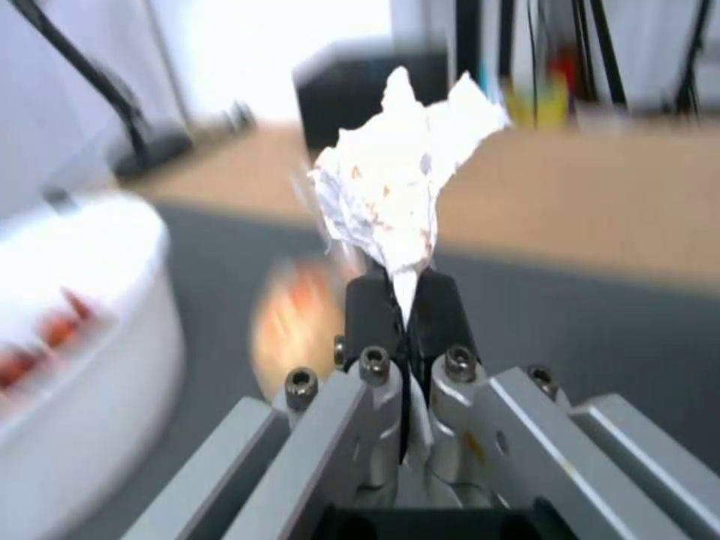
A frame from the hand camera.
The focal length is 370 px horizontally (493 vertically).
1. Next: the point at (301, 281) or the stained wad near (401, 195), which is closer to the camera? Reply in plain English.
Of the two, the point at (301, 281) and the stained wad near (401, 195), the one nearest the camera is the stained wad near (401, 195).
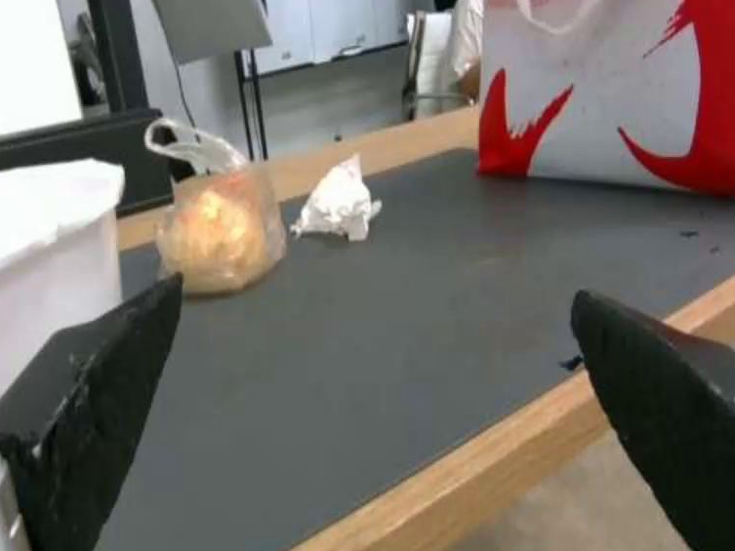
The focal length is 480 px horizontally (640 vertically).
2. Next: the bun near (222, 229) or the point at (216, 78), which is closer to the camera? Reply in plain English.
Of the two, the bun near (222, 229) and the point at (216, 78), the one nearest the camera is the bun near (222, 229).
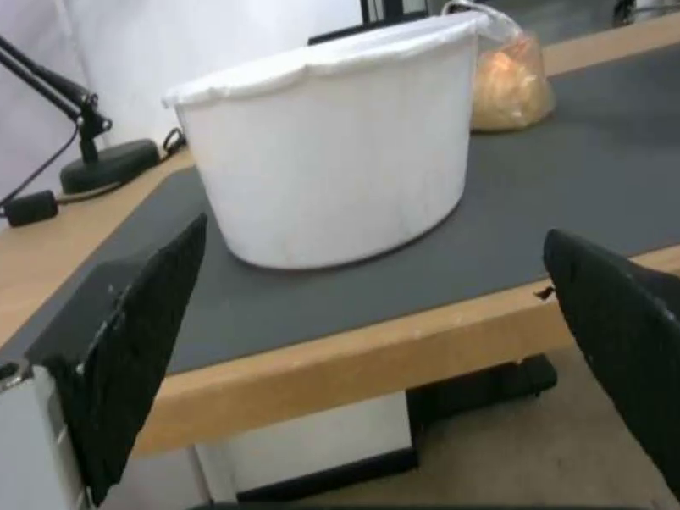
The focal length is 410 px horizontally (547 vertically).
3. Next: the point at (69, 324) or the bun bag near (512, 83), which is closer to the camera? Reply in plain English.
Of the two, the point at (69, 324) and the bun bag near (512, 83), the one nearest the camera is the point at (69, 324).
